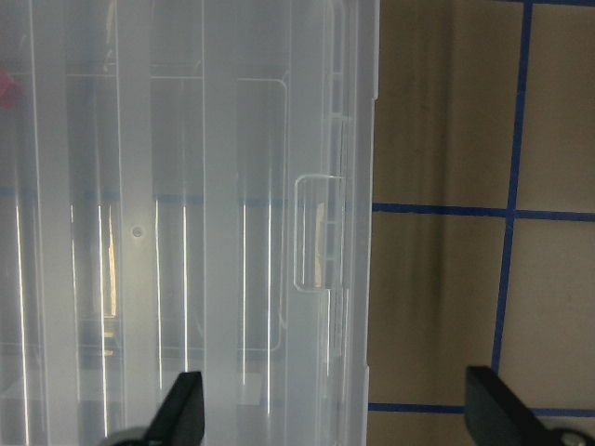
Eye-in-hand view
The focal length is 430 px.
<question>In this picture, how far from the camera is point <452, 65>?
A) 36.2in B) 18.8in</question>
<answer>B) 18.8in</answer>
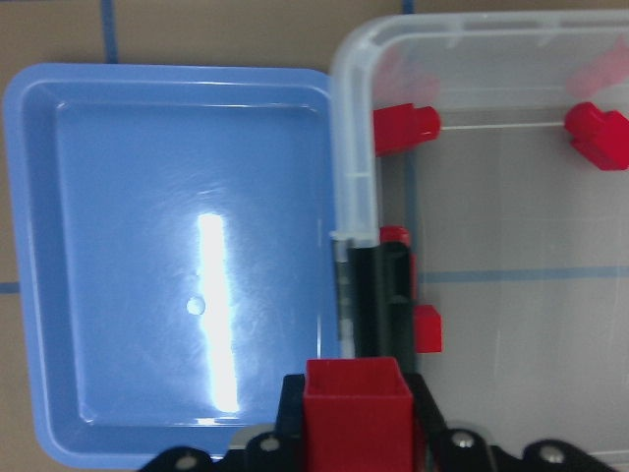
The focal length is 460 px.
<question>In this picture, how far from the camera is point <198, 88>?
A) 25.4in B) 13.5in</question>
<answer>B) 13.5in</answer>
